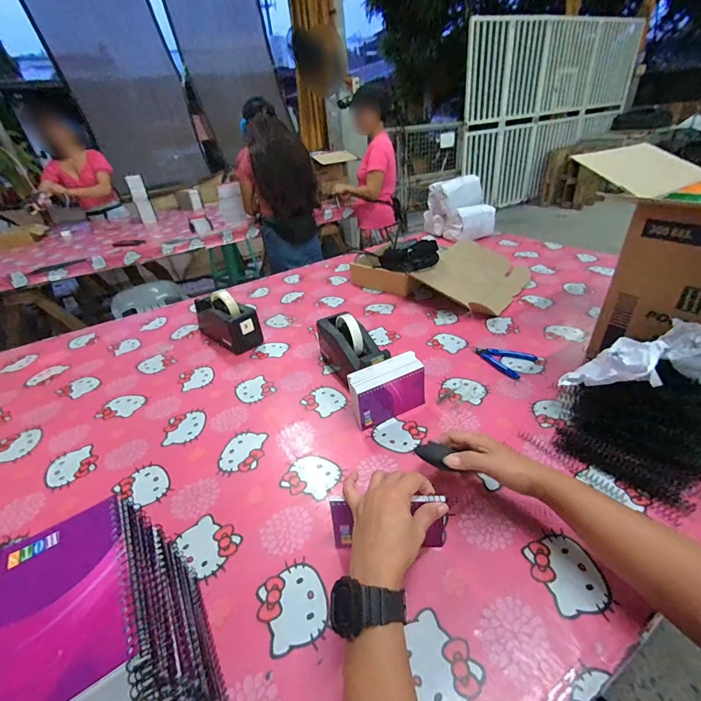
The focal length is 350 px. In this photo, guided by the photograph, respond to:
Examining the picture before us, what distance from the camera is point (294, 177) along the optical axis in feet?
5.769

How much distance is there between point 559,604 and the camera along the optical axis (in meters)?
0.368

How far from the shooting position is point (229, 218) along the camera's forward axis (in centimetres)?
211.6

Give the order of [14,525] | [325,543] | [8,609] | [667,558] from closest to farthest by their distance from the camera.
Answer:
[8,609] → [667,558] → [325,543] → [14,525]

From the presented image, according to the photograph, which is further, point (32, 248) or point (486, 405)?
point (32, 248)

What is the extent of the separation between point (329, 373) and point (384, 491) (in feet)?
1.256

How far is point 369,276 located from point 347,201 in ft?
4.381

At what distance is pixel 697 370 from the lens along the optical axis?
48.0 cm

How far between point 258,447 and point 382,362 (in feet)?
0.831

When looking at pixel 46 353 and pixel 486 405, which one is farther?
pixel 46 353

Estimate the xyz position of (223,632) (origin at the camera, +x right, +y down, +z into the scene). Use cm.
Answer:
(-13.4, 29.8, 36.8)

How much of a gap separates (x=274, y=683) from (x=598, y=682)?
0.978 feet

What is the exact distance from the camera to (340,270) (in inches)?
48.88

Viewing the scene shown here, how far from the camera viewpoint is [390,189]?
206.0cm

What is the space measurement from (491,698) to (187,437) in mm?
536

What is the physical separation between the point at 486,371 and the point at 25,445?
2.852 feet

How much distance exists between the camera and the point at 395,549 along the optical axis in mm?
324

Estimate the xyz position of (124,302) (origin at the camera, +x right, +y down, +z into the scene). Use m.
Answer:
(-1.372, -0.293, 2.116)

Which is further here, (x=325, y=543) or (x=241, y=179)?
(x=241, y=179)

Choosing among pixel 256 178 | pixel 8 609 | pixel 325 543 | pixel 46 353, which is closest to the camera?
pixel 8 609

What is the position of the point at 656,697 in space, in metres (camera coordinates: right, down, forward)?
(0.772, 0.878, 0.882)

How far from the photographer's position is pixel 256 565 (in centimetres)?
42.6

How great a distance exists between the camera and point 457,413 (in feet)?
1.985
